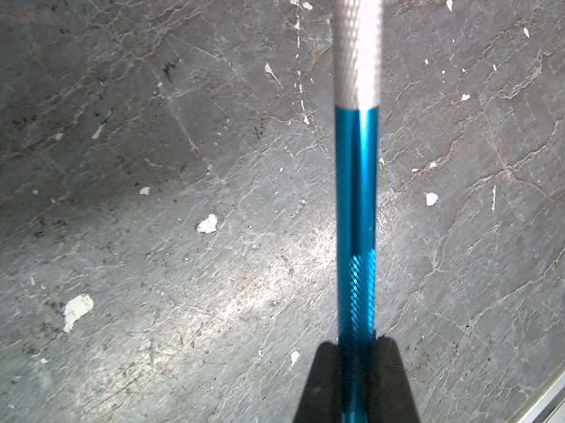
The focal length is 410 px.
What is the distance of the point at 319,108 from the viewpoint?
0.604ft

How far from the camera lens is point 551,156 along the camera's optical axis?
0.234 meters

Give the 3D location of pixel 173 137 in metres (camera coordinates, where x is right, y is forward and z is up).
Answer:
(-0.041, 0.169, 0.028)

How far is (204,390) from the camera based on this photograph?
19.5 cm

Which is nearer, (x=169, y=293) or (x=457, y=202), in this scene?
(x=169, y=293)

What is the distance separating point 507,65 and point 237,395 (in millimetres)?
210

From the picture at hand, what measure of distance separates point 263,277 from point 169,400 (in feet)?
0.183

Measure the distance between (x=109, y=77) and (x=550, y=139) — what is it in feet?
0.790

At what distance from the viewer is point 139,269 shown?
6.96 inches

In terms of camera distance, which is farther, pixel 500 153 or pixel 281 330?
pixel 500 153

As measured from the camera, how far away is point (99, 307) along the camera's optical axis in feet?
0.576

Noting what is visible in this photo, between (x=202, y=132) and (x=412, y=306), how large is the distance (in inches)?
5.36

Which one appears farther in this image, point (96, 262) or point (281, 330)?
point (281, 330)

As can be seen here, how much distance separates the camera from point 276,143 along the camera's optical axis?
0.182m

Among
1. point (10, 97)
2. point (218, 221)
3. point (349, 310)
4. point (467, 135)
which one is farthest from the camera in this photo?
point (467, 135)

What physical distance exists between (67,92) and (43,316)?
0.074 m

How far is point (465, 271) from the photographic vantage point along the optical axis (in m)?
0.229

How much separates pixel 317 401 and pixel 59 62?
0.137m

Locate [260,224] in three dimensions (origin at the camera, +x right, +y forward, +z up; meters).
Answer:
(-0.008, 0.187, -0.004)

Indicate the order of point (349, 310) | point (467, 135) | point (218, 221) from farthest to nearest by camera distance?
point (467, 135)
point (218, 221)
point (349, 310)

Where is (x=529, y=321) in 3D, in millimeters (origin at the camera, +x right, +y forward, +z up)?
(157, 252, -66)

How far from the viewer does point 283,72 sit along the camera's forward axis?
176 mm

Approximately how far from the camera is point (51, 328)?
172mm
